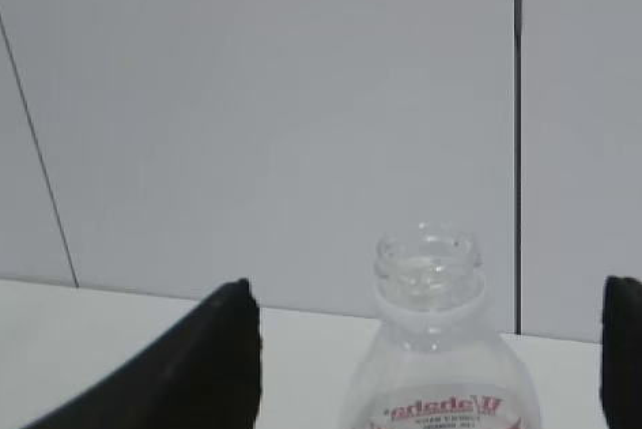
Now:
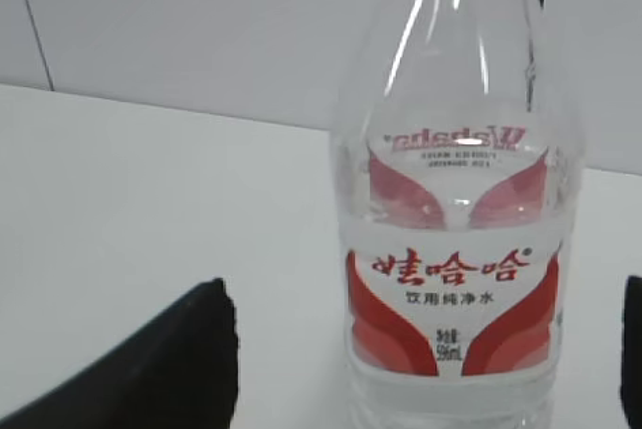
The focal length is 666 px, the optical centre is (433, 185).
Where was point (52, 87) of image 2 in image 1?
[76, 284]
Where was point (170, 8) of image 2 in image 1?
[187, 215]
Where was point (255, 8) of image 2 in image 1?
[263, 213]
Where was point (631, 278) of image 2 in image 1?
on the gripper
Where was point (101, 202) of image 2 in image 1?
hidden
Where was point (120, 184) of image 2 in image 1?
hidden
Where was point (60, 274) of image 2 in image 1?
out of view
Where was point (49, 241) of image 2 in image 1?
out of view
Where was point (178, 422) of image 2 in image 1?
on the gripper
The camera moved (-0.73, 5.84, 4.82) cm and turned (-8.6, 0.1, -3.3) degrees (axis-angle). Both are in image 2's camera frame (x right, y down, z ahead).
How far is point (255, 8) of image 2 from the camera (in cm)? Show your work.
Same point in image 1: (263, 213)
Lens distortion: small
Corrected for the turn = (263, 213) rotated by (8.6, -0.1, 3.3) degrees = (262, 103)
Shift in y = 103 - 8 = 95 px
Pixels from centre = 103 - 185 = -82 px
Depth = (focal length · move down - pixels from centre · move ahead) / shift = (666 · 5.84 - (-82) · 4.82) / 95 = (3889.44 - (-395.24)) / 95 = 4284.68 / 95 = 45.1 cm
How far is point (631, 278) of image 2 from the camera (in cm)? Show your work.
Same point in image 1: it moves with the camera, so can't triangulate
Depth by eye ≈ 12.4 cm
